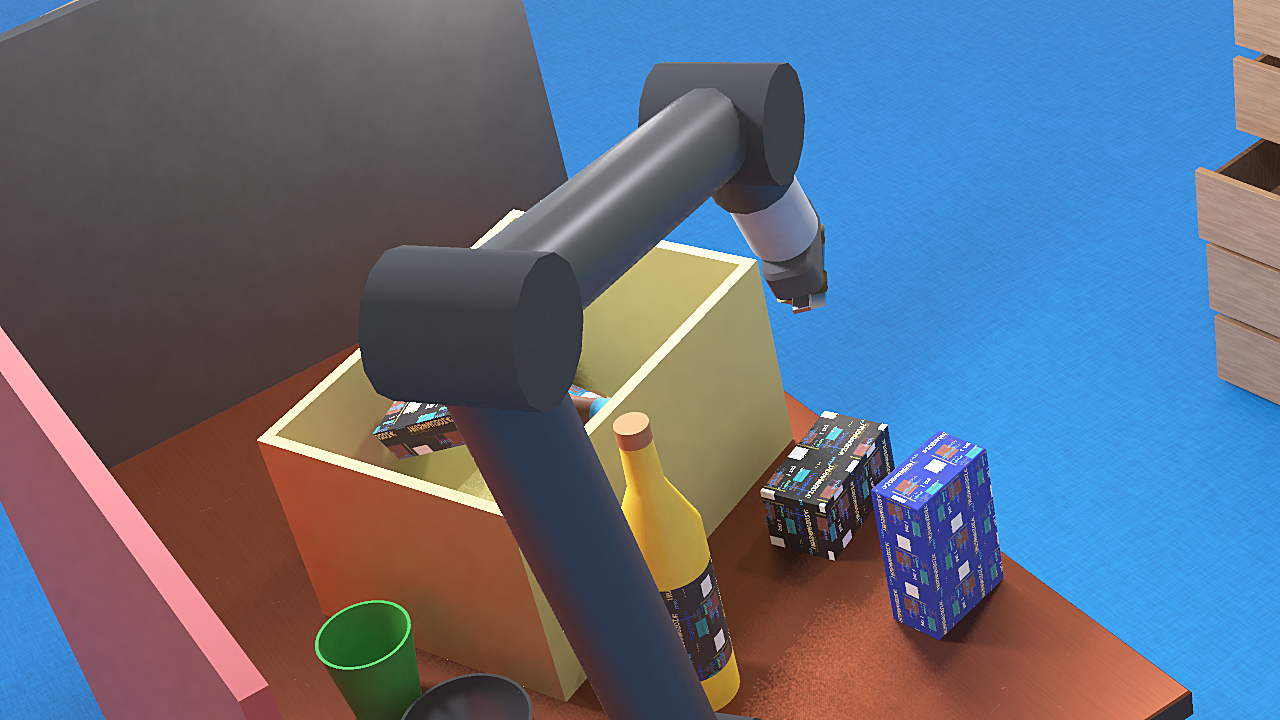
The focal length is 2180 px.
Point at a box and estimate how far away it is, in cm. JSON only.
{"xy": [938, 533], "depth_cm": 187.9}
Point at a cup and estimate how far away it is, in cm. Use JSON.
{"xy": [365, 646], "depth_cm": 200.5}
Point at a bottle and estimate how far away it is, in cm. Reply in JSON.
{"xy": [677, 559], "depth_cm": 181.6}
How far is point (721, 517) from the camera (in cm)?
212.3
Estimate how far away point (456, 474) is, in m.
2.239
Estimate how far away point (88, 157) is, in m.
2.239
